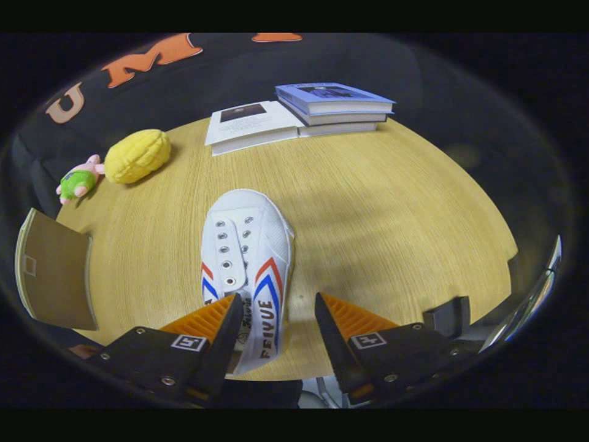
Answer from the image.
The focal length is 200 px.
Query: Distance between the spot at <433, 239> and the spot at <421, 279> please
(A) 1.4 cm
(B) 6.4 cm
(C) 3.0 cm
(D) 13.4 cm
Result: (B) 6.4 cm
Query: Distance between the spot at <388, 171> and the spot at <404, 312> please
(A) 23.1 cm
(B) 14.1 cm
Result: (A) 23.1 cm
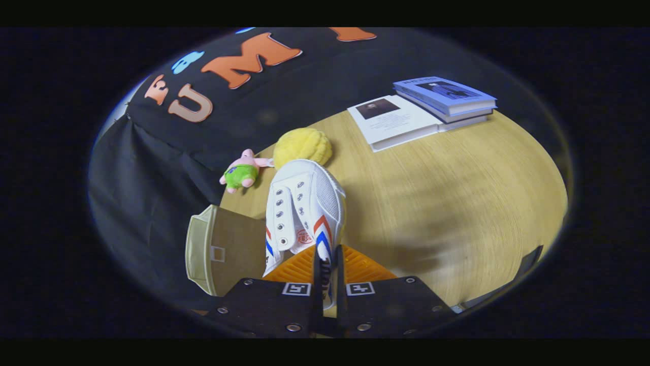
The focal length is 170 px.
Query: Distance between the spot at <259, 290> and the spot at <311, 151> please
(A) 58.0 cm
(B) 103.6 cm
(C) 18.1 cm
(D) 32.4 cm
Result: (D) 32.4 cm
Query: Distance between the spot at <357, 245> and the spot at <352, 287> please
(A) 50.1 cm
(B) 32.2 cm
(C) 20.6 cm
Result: (C) 20.6 cm
